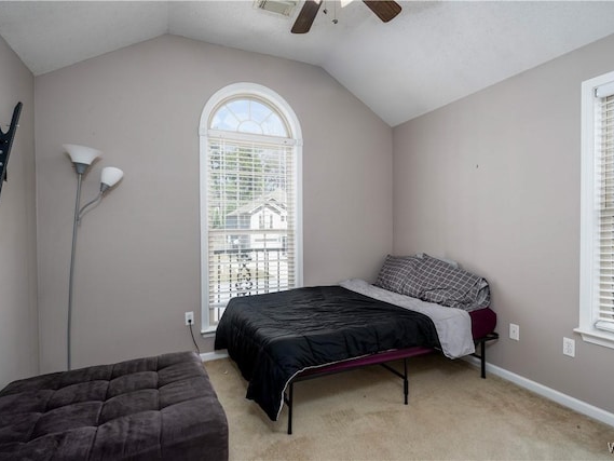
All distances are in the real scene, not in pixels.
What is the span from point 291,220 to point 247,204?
49cm

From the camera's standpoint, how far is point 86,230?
2.77m

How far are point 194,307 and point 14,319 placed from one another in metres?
1.26

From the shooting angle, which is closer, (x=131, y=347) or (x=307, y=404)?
(x=307, y=404)

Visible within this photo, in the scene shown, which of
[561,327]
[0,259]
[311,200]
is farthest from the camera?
[311,200]

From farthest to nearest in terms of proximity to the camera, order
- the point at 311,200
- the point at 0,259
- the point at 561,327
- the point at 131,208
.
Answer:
1. the point at 311,200
2. the point at 131,208
3. the point at 561,327
4. the point at 0,259

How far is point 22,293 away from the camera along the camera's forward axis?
7.66ft

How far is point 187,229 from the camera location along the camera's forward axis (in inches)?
122

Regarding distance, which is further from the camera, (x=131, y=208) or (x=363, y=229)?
(x=363, y=229)

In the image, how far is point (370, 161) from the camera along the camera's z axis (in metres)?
3.94

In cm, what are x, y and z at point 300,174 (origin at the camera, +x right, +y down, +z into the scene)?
(-6, -58, 353)

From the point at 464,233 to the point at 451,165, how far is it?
0.67 m

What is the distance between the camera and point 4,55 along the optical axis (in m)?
2.10

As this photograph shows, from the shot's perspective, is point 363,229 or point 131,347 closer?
point 131,347

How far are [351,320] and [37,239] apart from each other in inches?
96.3

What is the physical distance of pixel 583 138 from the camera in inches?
87.7

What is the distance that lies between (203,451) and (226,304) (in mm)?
1917

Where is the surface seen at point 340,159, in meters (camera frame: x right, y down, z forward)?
(0.37, -0.79, 3.76)

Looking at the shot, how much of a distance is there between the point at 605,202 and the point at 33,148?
4054 mm

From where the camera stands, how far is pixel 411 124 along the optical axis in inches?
147

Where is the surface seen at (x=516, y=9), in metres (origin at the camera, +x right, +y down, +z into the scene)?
(1.38, -1.45, 2.21)

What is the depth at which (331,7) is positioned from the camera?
2.66 m

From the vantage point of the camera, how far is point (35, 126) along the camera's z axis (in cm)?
262
